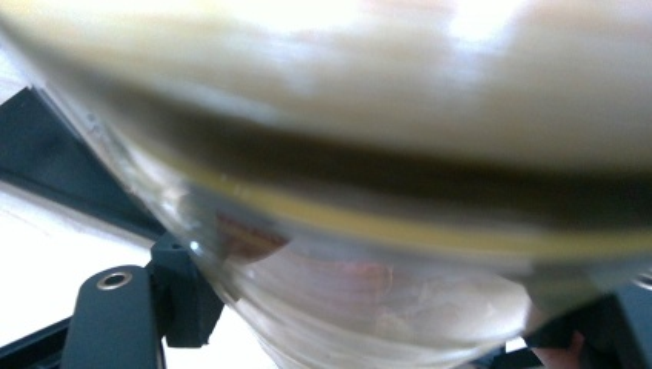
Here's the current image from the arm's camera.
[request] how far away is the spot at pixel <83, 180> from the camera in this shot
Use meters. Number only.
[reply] 0.224
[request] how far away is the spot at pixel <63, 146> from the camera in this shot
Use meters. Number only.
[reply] 0.242
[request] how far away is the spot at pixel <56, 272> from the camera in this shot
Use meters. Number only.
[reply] 0.200
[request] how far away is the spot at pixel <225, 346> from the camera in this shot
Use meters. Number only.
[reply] 0.181
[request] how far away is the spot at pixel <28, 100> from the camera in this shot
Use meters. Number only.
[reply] 0.267
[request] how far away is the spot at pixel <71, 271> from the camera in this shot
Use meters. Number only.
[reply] 0.200
